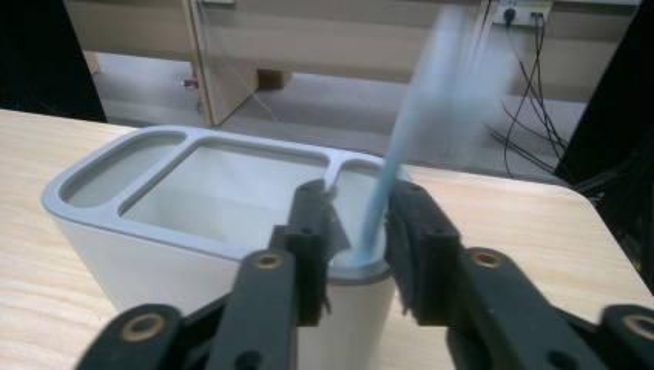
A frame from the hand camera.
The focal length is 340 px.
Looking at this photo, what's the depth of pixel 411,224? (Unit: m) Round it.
0.08 m

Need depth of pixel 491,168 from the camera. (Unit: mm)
1466 mm

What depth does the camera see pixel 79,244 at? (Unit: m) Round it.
0.13 m

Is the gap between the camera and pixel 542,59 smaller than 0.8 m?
no

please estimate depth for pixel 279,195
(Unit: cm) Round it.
19 cm

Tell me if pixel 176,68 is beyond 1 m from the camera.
yes

